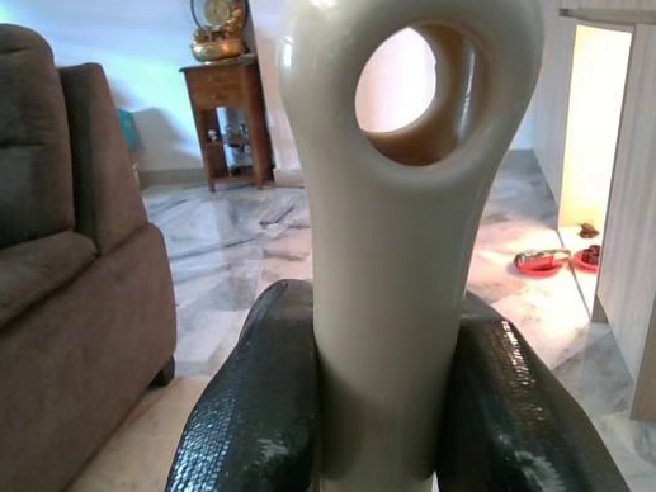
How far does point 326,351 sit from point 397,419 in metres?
0.01

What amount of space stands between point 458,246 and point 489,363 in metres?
0.02

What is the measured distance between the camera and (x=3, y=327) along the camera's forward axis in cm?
84.0

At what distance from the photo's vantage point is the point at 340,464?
0.08 m

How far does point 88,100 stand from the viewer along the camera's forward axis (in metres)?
1.04

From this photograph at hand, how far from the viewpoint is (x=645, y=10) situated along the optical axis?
106.3cm

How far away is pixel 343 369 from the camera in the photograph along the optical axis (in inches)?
2.67

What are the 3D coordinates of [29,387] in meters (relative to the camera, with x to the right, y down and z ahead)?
(-0.501, 0.238, 0.863)

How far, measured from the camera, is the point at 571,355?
1.28 meters

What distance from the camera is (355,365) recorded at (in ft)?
0.22

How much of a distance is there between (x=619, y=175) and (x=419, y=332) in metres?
1.31

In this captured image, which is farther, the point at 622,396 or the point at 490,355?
the point at 622,396

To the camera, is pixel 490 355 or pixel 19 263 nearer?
pixel 490 355

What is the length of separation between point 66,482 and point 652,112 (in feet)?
4.34

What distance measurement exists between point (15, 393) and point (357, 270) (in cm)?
96.4

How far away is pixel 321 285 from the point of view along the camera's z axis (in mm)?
66

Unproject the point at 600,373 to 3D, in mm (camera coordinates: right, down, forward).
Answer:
(645, 302, 1206)

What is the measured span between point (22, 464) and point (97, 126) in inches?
25.27

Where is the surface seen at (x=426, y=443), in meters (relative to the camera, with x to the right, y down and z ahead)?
(0.015, 0.030, 0.076)

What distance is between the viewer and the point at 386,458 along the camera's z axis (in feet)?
0.24
